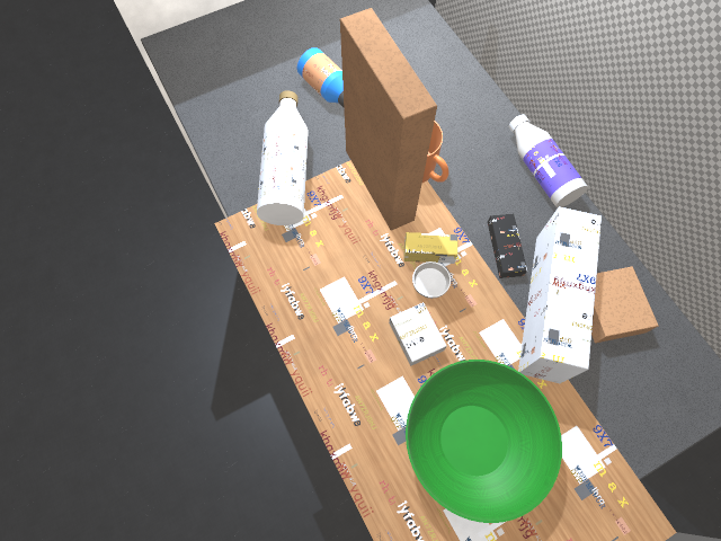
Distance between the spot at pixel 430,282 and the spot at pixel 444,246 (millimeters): 55
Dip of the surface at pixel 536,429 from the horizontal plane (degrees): 46
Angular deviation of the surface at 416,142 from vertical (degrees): 0
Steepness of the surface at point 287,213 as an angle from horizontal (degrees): 90
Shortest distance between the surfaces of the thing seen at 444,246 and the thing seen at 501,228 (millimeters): 56
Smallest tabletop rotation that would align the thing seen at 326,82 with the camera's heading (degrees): 40
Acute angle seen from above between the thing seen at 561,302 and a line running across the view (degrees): 76
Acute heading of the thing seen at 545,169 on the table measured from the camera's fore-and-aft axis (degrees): 25
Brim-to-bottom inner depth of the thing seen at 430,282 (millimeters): 12
